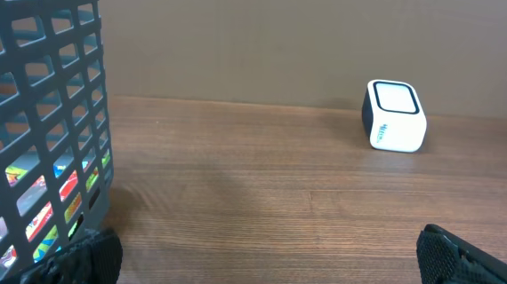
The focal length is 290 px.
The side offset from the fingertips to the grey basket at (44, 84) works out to 14.9 cm to the left.
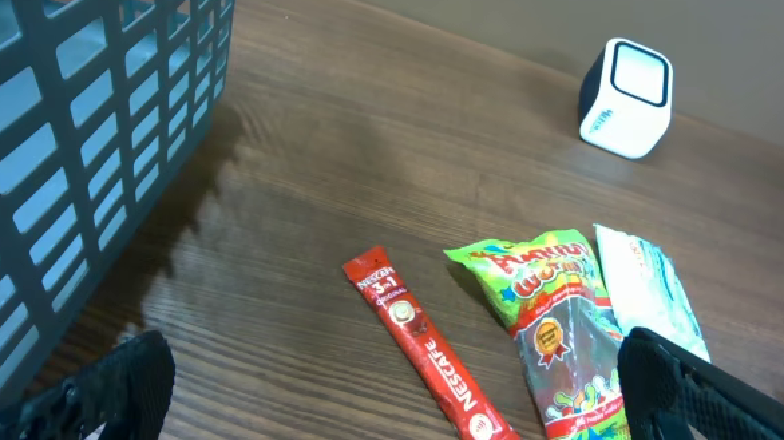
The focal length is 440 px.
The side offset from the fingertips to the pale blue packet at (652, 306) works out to 19.7 cm to the right.
